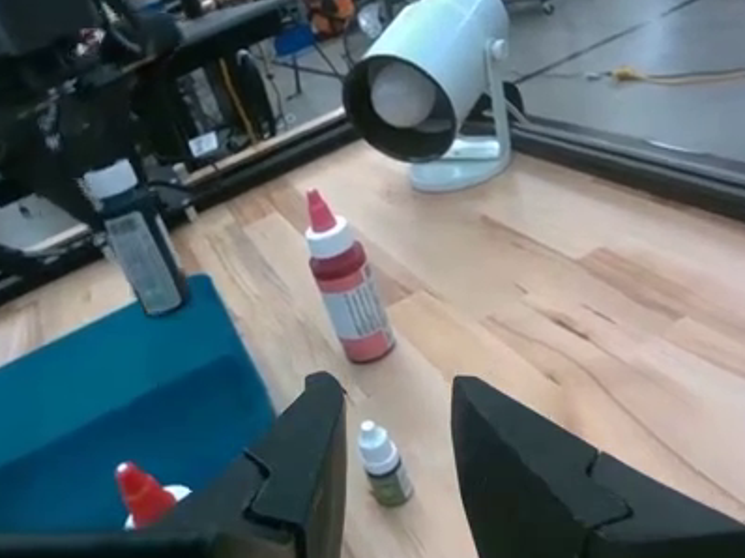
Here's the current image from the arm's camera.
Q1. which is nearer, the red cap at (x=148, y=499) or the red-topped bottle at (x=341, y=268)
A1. red cap

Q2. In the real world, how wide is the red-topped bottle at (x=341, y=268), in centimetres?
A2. 3.2

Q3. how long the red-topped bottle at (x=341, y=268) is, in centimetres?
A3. 11.7

